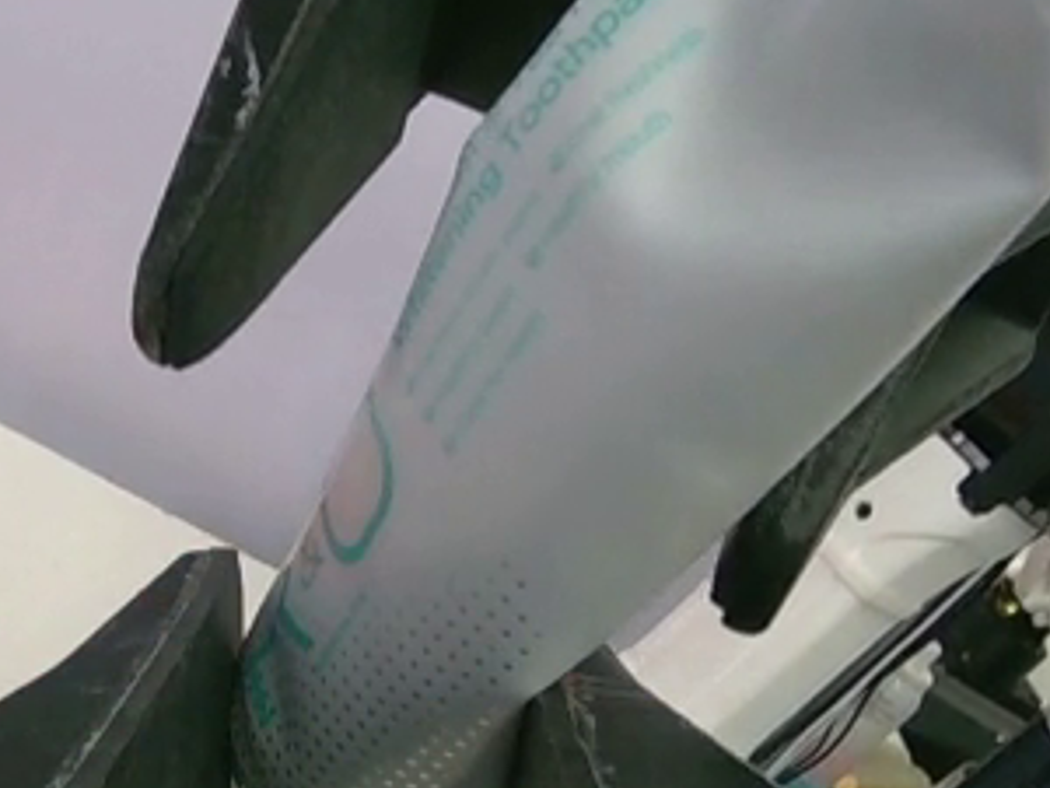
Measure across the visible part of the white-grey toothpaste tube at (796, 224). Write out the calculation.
Real size: about 3.2 cm
Endpoints: (552, 35), (929, 326)
Size in pixels = sqrt((929 - 552)^2 + (326 - 35)^2) = 476 px
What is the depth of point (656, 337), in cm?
9.2
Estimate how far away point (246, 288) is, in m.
0.14
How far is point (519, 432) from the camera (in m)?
0.10
